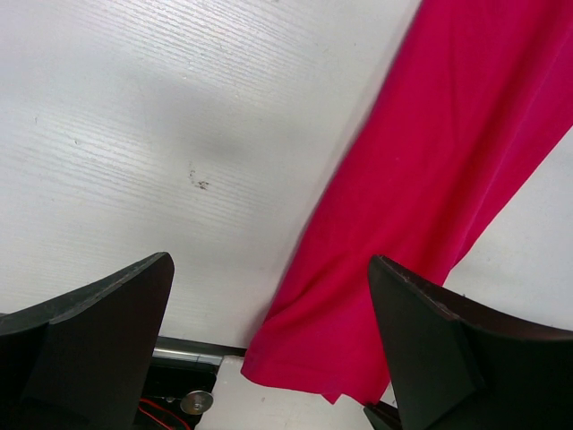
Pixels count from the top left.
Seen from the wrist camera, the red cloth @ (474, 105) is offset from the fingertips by 0.16 m right.
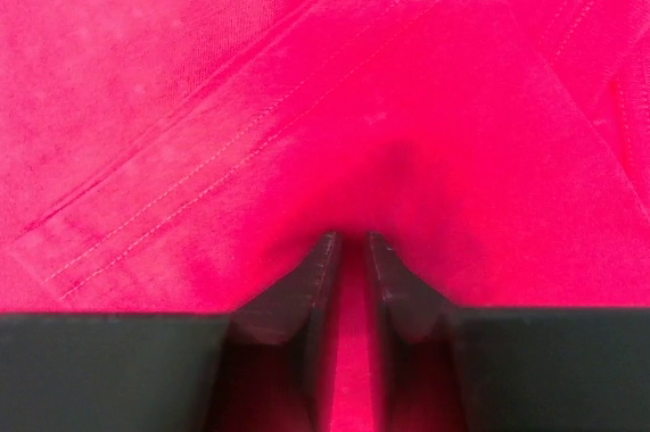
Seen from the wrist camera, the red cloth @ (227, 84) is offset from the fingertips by 0.04 m left.
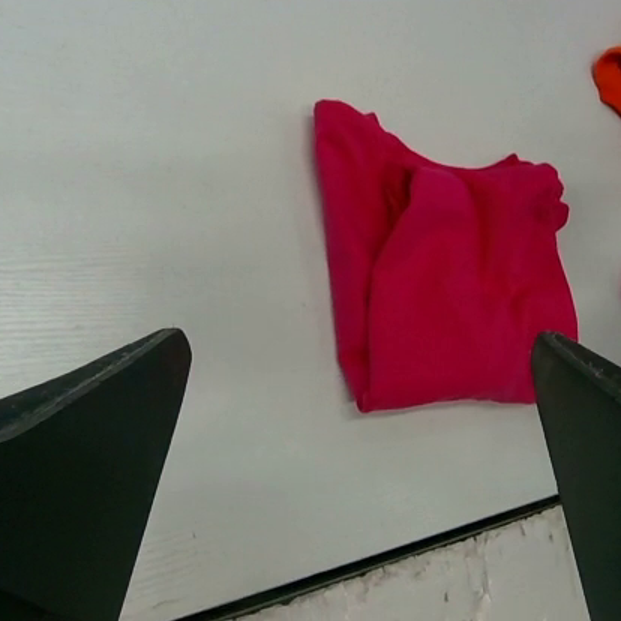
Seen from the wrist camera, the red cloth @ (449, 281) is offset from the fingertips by 0.05 m right.
